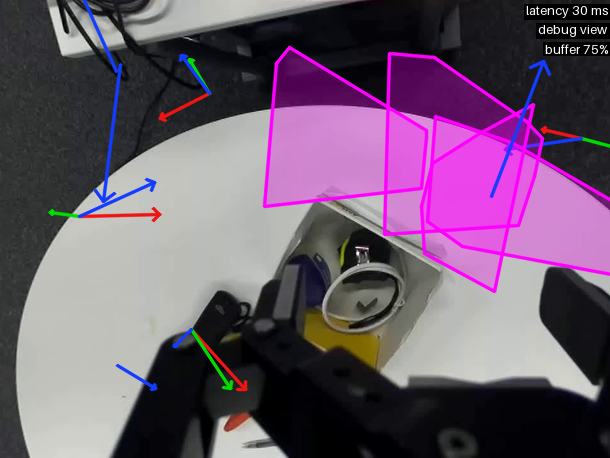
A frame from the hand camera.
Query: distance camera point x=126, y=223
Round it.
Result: 0.71 m
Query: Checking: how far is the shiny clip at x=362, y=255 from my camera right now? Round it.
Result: 0.58 m
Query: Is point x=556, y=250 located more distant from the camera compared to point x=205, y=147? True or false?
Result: False
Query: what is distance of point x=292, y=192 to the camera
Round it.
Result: 0.63 m
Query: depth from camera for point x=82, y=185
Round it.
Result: 1.60 m
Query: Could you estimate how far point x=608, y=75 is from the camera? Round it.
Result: 1.08 m
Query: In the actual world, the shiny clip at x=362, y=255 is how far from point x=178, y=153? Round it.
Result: 0.31 m
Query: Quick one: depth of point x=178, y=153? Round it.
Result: 0.66 m
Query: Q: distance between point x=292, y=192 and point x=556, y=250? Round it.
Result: 0.37 m
